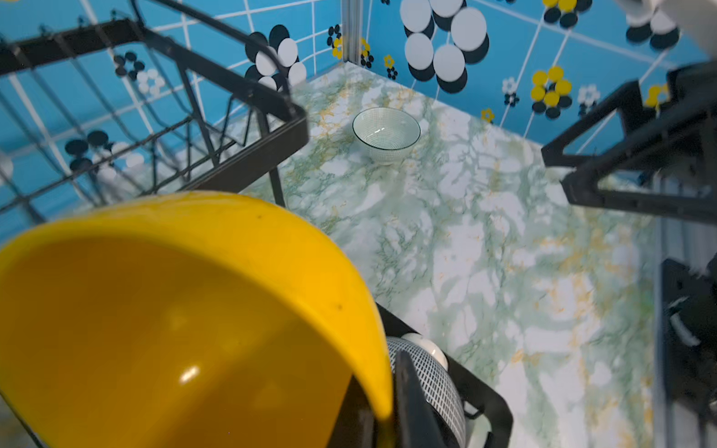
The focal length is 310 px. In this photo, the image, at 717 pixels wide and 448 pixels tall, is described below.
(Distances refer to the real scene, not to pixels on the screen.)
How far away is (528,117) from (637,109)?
1.519 ft

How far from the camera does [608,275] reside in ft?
1.332

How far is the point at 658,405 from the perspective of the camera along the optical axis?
31.7cm

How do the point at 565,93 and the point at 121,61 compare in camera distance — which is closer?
the point at 121,61

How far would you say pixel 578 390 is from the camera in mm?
326

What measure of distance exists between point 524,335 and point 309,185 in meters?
0.355

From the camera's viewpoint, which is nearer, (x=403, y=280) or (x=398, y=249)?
(x=403, y=280)

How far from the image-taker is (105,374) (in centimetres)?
11.2

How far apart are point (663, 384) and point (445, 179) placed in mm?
352

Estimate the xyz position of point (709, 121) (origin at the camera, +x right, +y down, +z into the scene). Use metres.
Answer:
(0.152, -0.041, 0.118)

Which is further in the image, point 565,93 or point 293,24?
point 293,24

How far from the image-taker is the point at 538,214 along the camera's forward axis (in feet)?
1.538

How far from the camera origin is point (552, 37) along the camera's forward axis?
50.7 centimetres

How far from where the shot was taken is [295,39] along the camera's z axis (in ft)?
2.105

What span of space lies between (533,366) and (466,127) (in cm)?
42.6

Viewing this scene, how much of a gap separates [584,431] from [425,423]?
355 mm

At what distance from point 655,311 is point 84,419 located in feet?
1.776

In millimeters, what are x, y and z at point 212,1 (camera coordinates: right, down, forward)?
(-238, -342, 487)

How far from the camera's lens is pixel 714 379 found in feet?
1.030

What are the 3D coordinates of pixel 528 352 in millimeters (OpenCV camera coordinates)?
(195, 135, 347)

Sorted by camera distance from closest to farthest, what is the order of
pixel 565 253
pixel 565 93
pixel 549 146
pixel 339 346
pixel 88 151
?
pixel 339 346, pixel 549 146, pixel 565 253, pixel 88 151, pixel 565 93

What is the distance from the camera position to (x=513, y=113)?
631 mm

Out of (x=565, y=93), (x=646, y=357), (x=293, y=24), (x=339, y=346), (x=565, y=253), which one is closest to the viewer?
(x=339, y=346)
